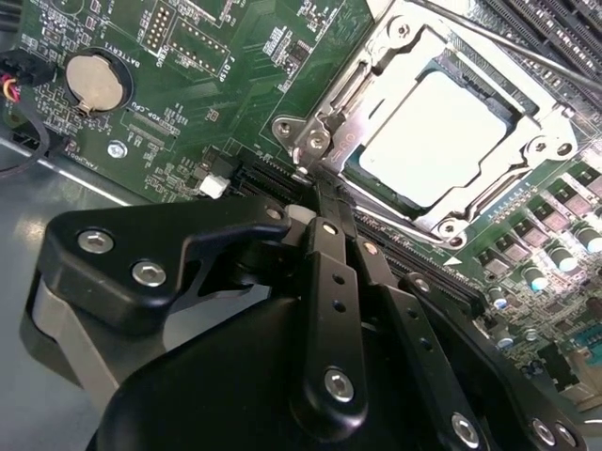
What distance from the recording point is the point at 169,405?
55 millimetres

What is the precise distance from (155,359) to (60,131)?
0.127 metres

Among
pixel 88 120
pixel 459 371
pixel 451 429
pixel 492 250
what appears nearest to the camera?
pixel 451 429

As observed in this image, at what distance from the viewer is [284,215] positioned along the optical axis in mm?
113

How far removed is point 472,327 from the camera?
10.5cm

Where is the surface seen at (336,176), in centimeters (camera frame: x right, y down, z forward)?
(1.5, -1.9, 15.0)

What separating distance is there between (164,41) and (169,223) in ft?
0.255

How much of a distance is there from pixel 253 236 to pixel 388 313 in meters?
0.041

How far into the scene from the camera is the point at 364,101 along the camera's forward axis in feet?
0.429

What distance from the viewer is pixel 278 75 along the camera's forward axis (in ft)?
0.439

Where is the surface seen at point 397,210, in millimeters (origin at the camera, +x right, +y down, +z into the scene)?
(41, -5, 158)

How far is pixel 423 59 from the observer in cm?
12.2

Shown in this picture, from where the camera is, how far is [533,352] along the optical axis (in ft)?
0.705

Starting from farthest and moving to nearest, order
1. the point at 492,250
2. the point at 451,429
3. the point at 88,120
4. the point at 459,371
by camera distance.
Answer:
1. the point at 492,250
2. the point at 88,120
3. the point at 459,371
4. the point at 451,429

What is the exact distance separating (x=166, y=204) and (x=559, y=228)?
0.516 ft

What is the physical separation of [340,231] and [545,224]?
9.9 cm

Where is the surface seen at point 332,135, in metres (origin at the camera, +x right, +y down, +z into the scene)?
(0.012, -0.033, 0.140)

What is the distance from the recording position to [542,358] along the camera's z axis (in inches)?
8.28

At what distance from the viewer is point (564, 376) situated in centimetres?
19.5

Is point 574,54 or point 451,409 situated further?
point 574,54

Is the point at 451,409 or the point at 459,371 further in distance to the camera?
the point at 459,371

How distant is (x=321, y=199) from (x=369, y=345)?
61 millimetres

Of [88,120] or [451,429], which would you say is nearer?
[451,429]
